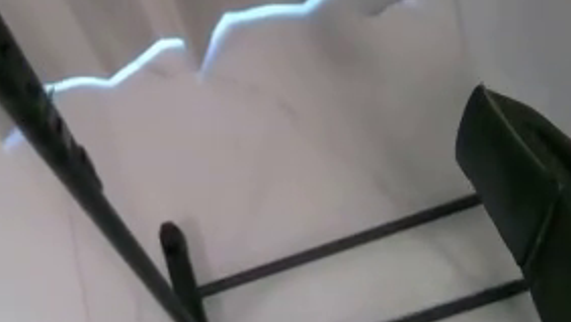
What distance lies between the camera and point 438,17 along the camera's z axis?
129.6 centimetres

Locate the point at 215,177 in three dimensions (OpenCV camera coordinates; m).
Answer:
(-0.126, 0.029, 1.173)

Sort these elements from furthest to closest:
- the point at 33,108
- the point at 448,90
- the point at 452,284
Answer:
the point at 448,90 > the point at 452,284 > the point at 33,108

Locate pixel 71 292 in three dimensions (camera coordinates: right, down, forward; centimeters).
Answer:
(-35.8, 22.3, 107.4)

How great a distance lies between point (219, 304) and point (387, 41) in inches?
23.03

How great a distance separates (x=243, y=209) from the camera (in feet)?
3.718

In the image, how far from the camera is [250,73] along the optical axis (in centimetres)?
128.6

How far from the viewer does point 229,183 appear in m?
1.163

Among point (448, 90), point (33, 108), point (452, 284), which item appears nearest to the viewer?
point (33, 108)

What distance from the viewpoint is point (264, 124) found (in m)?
1.221

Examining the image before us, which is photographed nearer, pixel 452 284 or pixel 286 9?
pixel 452 284

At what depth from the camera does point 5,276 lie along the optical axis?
1.094 meters

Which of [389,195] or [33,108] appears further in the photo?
[389,195]

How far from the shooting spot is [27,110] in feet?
1.579

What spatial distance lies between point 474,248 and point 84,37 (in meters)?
0.776

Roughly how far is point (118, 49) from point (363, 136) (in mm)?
508

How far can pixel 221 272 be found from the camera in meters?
1.074

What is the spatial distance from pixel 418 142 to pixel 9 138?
2.524ft

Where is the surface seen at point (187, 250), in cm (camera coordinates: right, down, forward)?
(-16.6, 14.9, 110.1)

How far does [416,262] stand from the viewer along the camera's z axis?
105.4 cm

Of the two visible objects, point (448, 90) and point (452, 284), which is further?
point (448, 90)

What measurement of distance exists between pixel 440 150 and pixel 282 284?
345 mm

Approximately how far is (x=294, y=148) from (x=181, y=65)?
0.307m
